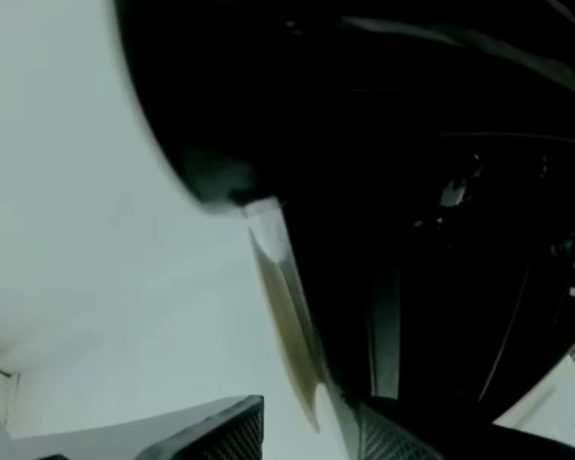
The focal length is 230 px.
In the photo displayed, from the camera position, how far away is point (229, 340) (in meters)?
0.712

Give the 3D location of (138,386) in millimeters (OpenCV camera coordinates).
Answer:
(-557, 520, 632)

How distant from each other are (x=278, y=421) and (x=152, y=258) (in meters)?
0.652

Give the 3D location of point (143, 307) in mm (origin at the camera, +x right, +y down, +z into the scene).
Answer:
(-596, 285, 832)

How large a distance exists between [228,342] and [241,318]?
0.098 m

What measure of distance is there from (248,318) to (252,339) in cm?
8.3

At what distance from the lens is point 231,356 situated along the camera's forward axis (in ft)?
2.208

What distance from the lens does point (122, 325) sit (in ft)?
2.706

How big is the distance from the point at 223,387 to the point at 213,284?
0.399m

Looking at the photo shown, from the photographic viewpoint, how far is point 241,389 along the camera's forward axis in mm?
588

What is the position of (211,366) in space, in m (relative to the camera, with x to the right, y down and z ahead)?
(-0.264, 0.435, 0.655)

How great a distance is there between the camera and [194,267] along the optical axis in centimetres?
81.7

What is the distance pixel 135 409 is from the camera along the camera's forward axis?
0.570m

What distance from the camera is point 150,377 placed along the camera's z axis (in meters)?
0.652

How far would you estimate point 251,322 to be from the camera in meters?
0.749

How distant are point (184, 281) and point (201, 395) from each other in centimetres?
41.9

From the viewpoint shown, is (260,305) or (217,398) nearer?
(217,398)

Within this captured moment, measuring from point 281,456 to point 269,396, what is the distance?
176mm

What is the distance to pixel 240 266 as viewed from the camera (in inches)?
34.87

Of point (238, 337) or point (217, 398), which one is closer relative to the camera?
point (217, 398)
